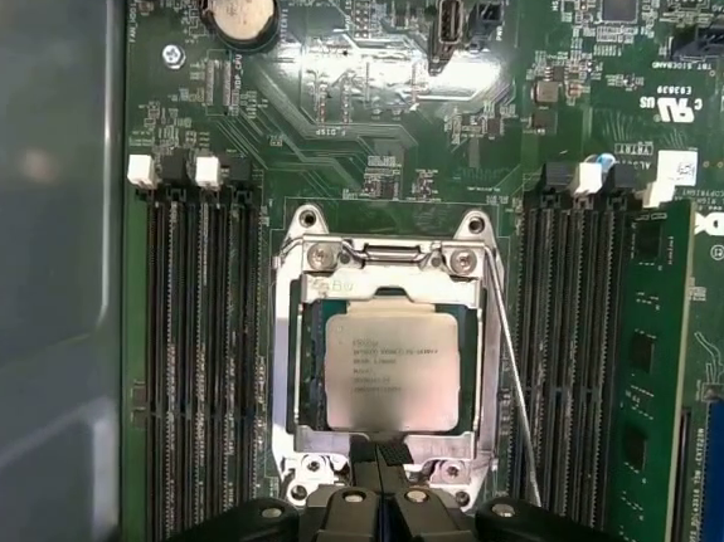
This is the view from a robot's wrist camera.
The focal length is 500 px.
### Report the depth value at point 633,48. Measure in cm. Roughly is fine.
17 centimetres

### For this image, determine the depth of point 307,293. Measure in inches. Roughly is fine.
7 inches

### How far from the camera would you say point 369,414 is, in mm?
168 millimetres

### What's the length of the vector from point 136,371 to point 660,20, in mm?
215 millimetres

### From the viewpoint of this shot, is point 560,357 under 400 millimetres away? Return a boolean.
true

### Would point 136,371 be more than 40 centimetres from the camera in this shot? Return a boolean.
false

